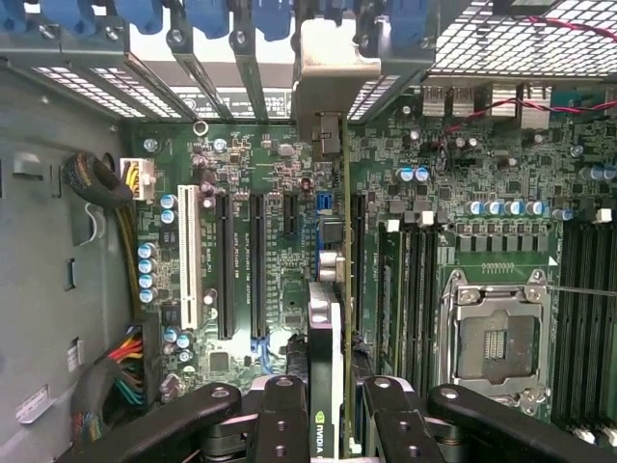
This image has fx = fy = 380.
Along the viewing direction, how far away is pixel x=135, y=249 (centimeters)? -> 23.2 cm.
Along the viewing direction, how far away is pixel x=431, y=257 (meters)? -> Close to 0.242 m.
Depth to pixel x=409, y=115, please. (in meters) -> Approximately 0.234 m.
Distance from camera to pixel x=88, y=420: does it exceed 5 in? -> Yes.
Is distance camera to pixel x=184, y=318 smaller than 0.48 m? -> Yes.
